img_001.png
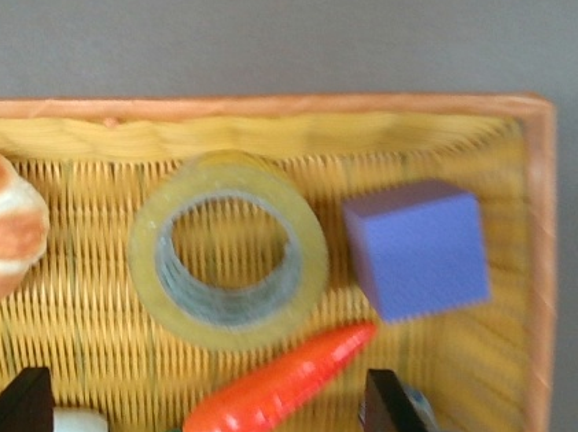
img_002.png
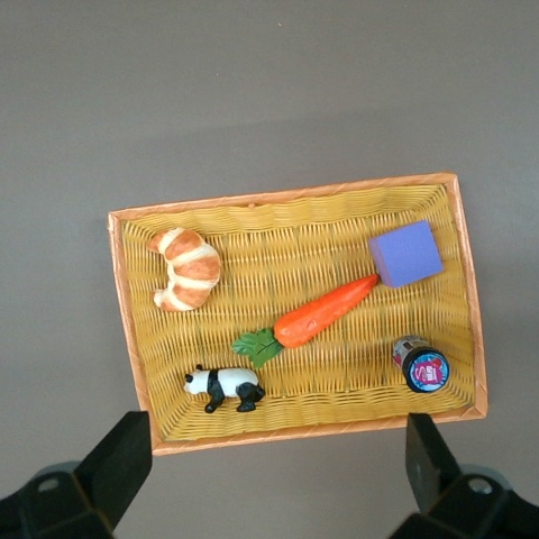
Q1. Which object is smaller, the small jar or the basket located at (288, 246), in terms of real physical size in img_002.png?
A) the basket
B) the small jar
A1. B) the small jar

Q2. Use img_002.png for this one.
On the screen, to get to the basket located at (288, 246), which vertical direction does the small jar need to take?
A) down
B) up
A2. B) up

